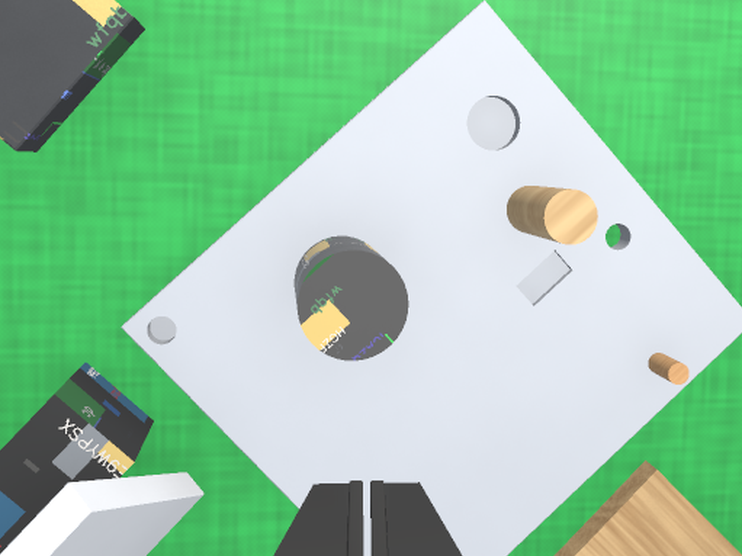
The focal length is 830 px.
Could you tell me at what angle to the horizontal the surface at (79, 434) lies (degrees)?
Approx. 0 deg
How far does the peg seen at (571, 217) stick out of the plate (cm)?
Approx. 5.1 cm
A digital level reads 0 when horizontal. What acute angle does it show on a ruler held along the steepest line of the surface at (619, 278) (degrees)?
Approx. 0 deg
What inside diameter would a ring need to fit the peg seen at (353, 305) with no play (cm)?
Approx. 3.9 cm
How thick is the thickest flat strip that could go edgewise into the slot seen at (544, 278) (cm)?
Approx. 1.2 cm
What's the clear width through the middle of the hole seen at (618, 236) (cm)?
Approx. 1.2 cm
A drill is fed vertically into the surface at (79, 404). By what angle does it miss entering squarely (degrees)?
Approx. 89 deg
